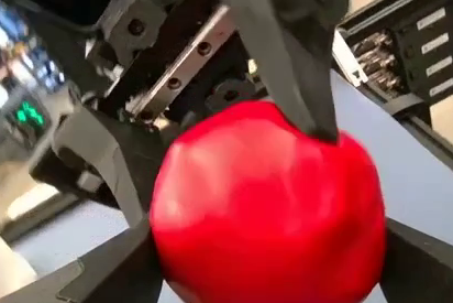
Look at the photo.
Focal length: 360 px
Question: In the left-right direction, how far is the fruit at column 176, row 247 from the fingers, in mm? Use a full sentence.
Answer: The TCP must translate sideways to align with the fruit at column 176, row 247, by 24mm to the left.

